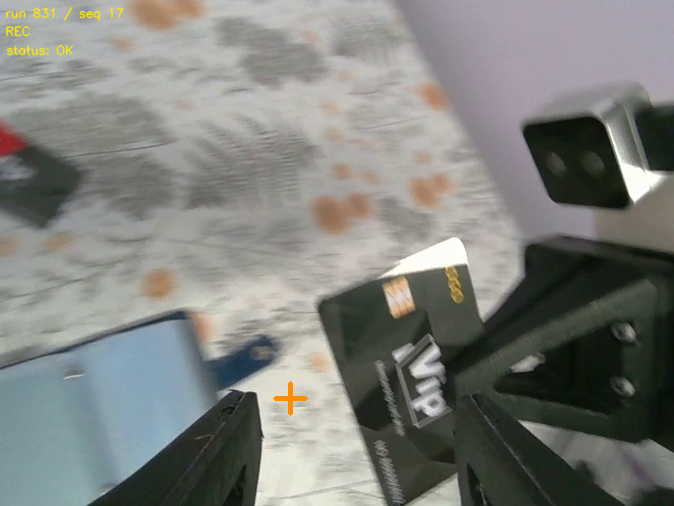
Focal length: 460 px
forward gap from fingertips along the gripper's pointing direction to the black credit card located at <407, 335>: 2 inches
